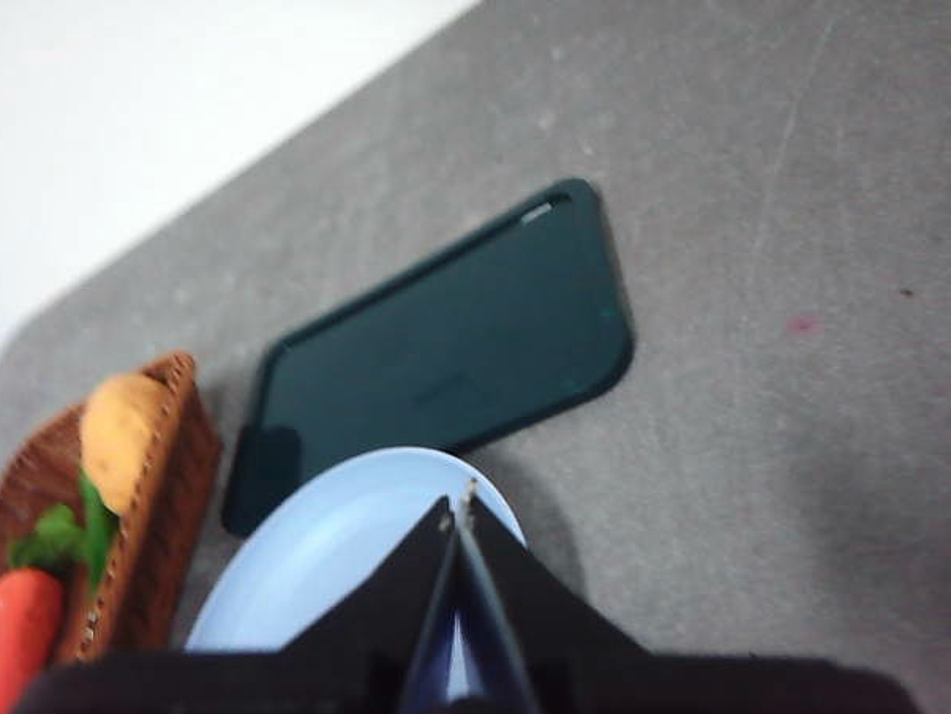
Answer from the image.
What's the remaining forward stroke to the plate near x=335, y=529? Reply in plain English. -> Something like 21.1 cm.
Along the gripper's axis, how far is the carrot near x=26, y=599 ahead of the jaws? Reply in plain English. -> Approx. 26.8 cm.
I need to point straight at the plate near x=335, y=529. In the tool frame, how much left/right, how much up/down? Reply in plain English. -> Move 6.4 cm left and 13.5 cm down.
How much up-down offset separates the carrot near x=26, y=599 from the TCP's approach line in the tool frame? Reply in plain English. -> 22.3 cm down in the tool frame.
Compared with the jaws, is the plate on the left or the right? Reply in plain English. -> Left, I think.
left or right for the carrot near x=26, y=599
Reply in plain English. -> I'd say left.
